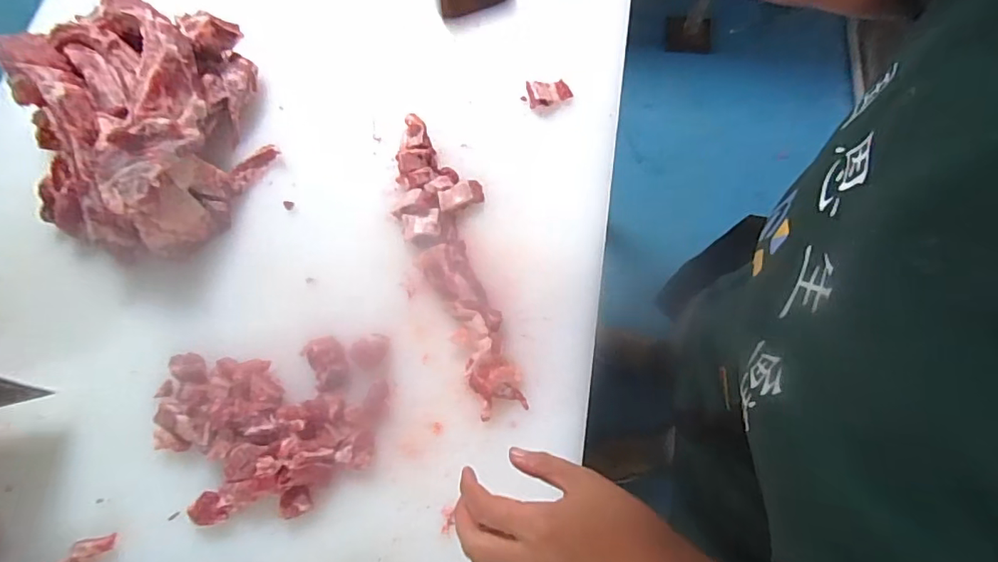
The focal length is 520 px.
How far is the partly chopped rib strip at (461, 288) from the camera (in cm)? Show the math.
Edge pixels: (417, 115), (483, 420)
Physical span ≈ 33.2 cm
Span in the image = √((483 − 417)² + (420 − 115)²) = 312 px
Depth = focal length × physical span ÷ span in the image = 520 × 33.2 ÷ 312 = 55.3 cm
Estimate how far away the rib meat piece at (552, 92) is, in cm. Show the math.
Edge pixels: (526, 95), (572, 93)
Physical span ≈ 5.6 cm
Span in the image = √((572 − 526)² + (95 − 93)²) = 46 px
Depth = focal length × physical span ÷ span in the image = 520 × 5.6 ÷ 46 = 63.3 cm
